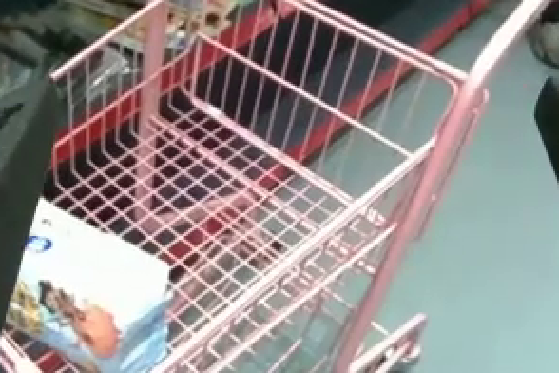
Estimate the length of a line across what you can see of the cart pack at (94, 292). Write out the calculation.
Actual span ≈ 11.4 cm
Opposite edges: (64, 354), (121, 240)
Apparent span = √((121 - 64)² + (354 - 240)²) = 127 px
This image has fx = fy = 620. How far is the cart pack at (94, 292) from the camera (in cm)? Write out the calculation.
Depth = focal length × actual span / apparent span = 620 × 11.4 / 127 = 55.7 cm
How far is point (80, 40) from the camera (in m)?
1.00
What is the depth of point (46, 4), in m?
1.10
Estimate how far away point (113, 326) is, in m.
0.51
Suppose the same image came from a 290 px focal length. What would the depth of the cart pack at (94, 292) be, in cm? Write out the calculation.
Depth = focal length × actual span / apparent span = 290 × 11.4 / 127 = 26.0 cm
